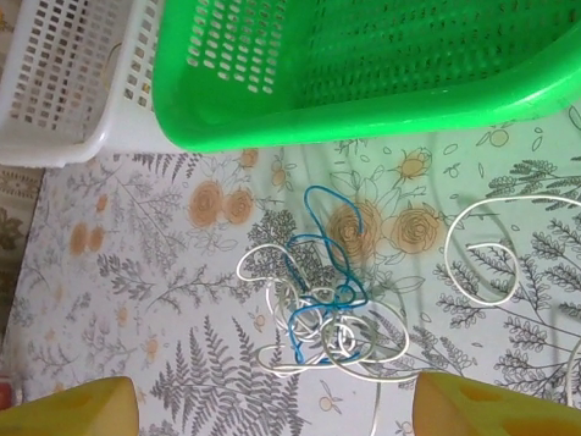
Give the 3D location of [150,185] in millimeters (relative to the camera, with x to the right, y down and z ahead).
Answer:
(-135, -32, 454)

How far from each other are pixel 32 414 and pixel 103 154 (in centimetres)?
49.9

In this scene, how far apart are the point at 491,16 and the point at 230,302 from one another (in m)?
0.248

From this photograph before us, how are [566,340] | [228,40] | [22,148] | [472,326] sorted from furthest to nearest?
[22,148] → [228,40] → [472,326] → [566,340]

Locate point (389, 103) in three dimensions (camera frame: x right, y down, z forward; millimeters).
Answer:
(38, -44, 184)

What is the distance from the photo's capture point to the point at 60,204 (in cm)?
57.5

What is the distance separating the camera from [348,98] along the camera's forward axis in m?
0.316

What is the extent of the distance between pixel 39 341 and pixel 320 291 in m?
0.398

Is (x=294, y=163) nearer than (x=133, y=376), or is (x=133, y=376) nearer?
(x=294, y=163)

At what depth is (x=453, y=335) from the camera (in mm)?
246

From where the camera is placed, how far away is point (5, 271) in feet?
2.190

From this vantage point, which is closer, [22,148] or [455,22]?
[455,22]

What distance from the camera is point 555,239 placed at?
22.6 cm

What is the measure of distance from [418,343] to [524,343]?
0.172 ft

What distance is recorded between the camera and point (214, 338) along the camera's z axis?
1.163 ft

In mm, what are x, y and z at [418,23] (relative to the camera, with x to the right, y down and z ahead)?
(78, -119, 294)

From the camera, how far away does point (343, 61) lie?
12.80 inches

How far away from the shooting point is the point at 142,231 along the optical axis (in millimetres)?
446

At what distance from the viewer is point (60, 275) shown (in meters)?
0.536

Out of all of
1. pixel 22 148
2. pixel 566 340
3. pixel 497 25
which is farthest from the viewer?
pixel 22 148

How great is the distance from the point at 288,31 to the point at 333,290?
19.4 centimetres

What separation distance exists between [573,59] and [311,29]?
0.771 ft

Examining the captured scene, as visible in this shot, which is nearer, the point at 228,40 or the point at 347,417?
the point at 347,417
